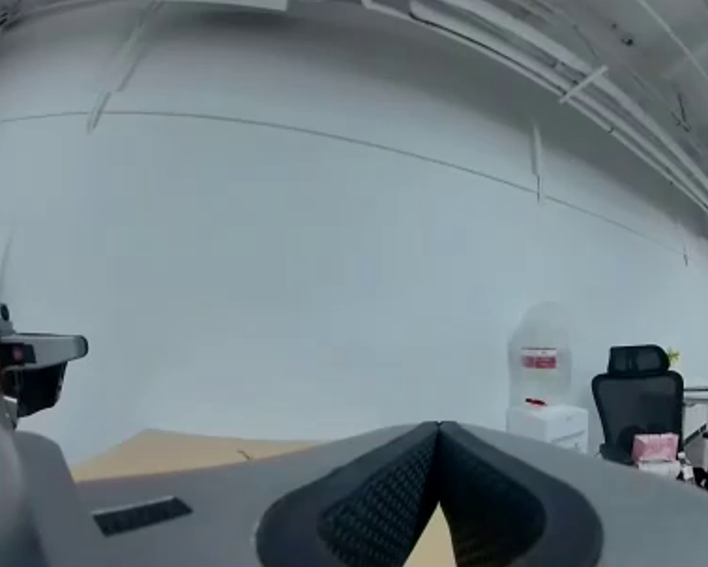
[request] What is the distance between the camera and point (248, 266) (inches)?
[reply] 48.1 in.
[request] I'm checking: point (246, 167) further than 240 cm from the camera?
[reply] No.
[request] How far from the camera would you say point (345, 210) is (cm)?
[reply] 132.8 cm.
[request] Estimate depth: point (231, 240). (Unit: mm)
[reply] 1231 mm.
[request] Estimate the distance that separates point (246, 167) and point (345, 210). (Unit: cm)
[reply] 50.8 cm.
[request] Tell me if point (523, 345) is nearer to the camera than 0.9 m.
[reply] No.
